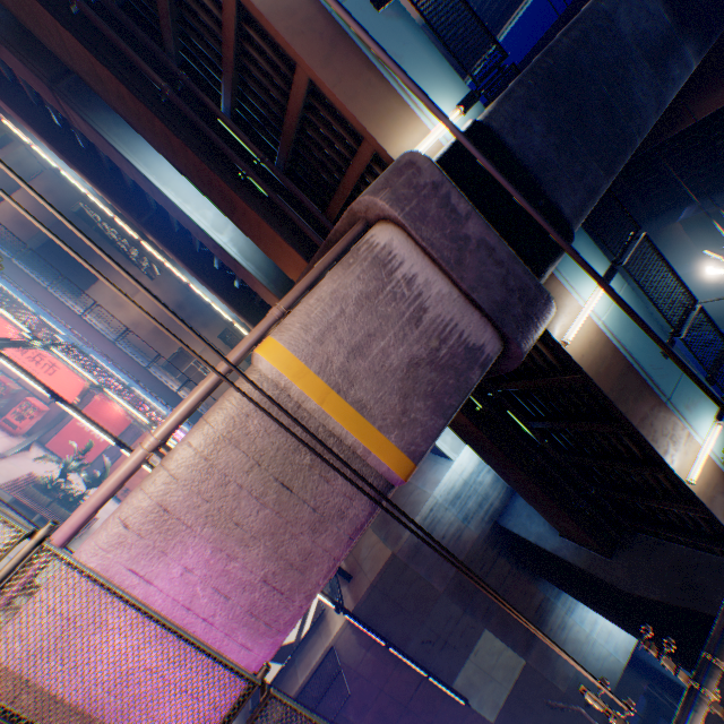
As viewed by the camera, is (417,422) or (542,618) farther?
(542,618)

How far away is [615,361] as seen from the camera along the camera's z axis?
27.9 ft

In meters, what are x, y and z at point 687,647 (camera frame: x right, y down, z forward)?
(9.61, 8.44, 10.70)

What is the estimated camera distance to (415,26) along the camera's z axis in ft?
24.0

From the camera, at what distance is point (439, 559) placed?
53.9 feet

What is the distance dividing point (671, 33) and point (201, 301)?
44688mm

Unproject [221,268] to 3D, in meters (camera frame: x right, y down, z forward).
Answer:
(-9.70, -6.43, 24.92)

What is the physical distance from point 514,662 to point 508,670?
1.44 ft

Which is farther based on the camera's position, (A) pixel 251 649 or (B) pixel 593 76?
(B) pixel 593 76

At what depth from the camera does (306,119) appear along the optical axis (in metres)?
8.18

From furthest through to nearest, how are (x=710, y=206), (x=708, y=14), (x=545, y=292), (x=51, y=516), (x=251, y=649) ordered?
1. (x=710, y=206)
2. (x=51, y=516)
3. (x=708, y=14)
4. (x=545, y=292)
5. (x=251, y=649)

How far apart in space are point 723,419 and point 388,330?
9.96 meters

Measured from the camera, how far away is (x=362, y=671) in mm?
15031

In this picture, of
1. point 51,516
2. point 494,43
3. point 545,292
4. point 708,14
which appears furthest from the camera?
point 51,516

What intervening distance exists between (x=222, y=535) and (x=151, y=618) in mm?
1751

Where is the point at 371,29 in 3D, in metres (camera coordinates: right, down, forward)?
(0.19, -6.41, 6.98)

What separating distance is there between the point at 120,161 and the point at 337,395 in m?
15.4

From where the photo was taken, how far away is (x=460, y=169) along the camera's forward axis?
6566 mm

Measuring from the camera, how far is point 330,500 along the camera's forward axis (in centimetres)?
553

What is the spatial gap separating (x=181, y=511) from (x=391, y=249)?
5.02m

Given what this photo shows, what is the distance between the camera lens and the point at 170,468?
16.2 feet

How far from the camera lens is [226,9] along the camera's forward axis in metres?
6.79

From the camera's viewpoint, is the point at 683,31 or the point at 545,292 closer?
the point at 545,292
